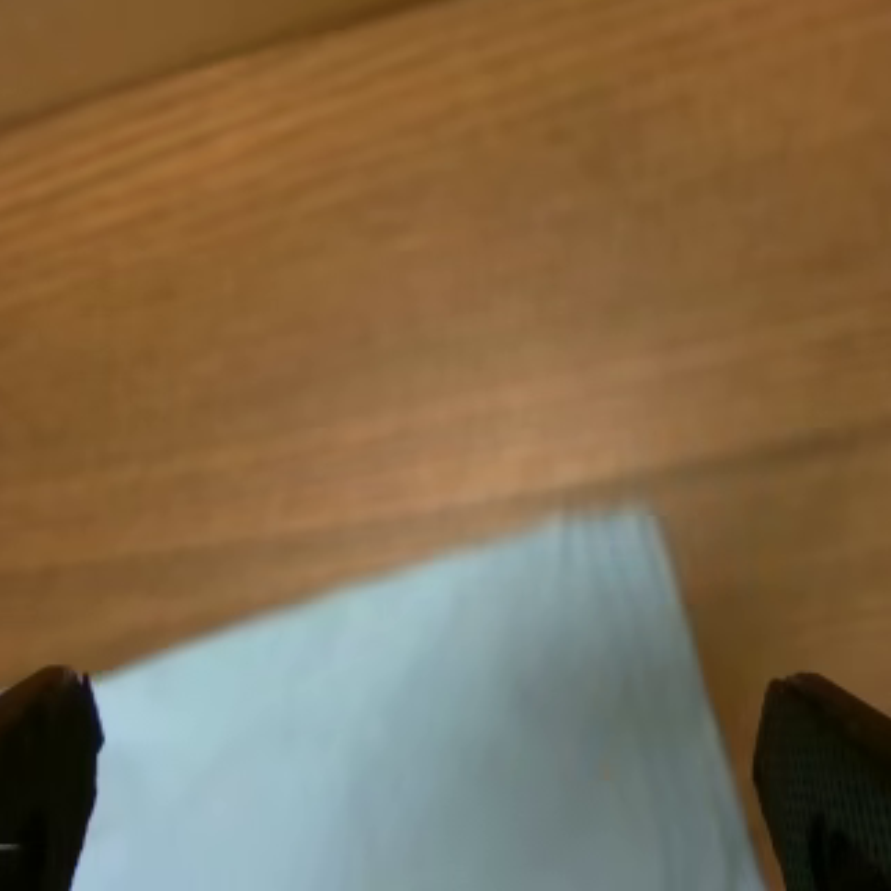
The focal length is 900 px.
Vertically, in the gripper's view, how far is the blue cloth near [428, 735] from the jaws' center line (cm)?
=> 12.0 centimeters down
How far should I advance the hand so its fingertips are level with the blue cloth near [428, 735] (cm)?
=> 11.5 centimeters
